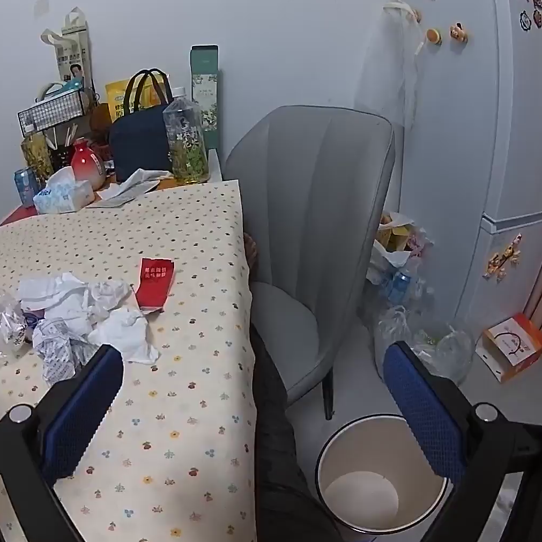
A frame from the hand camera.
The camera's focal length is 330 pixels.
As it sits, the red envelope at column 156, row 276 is 1.0 inches tall.
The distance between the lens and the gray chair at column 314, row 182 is 28.4 inches.
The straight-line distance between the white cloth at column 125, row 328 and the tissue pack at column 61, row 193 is 19.9 inches.
